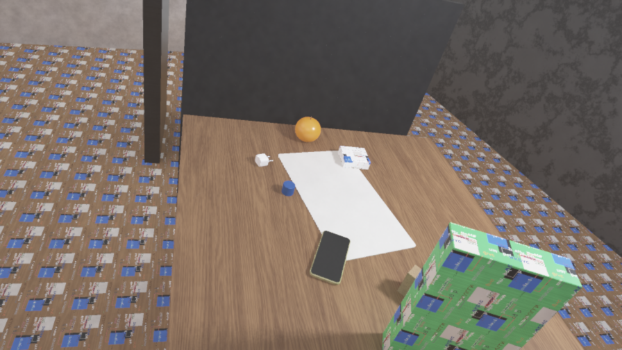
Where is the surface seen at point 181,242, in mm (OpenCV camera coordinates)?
(-277, 145, 884)

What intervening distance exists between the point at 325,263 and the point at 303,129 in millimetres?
484

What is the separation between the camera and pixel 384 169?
1290mm

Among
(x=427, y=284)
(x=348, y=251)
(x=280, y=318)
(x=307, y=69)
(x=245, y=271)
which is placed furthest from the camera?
(x=307, y=69)

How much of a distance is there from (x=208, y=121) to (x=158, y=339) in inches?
33.82

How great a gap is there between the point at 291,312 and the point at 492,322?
1.189 feet

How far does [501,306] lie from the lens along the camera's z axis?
2.106 feet

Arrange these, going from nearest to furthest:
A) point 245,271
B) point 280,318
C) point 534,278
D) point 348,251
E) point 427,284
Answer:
point 534,278, point 427,284, point 280,318, point 245,271, point 348,251

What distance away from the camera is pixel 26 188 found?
6.418 feet

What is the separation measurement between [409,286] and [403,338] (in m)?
0.172

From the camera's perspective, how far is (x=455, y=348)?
0.720 m

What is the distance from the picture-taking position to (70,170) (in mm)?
2114

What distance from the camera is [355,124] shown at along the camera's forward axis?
5.340 feet

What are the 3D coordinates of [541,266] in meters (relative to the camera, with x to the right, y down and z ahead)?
(0.338, 0.134, 0.605)

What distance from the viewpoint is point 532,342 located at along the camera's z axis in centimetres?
89.3

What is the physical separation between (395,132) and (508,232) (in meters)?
1.347

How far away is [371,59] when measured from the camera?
1.461m

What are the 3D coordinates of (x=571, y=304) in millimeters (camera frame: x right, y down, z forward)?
(1384, 687, 2195)

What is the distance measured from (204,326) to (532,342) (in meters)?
0.692

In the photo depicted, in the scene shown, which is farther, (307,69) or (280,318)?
(307,69)

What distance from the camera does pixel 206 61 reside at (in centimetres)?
135.0
